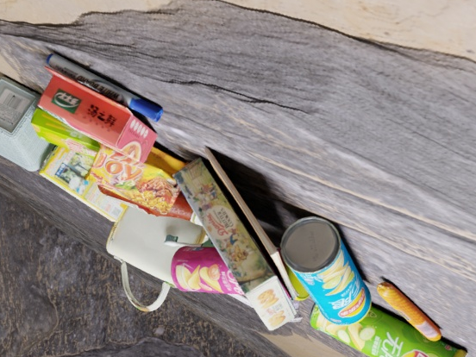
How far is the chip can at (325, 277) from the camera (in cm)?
97.4
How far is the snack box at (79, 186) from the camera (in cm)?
119.9
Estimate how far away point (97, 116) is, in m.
0.896
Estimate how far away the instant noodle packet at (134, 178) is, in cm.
102.5
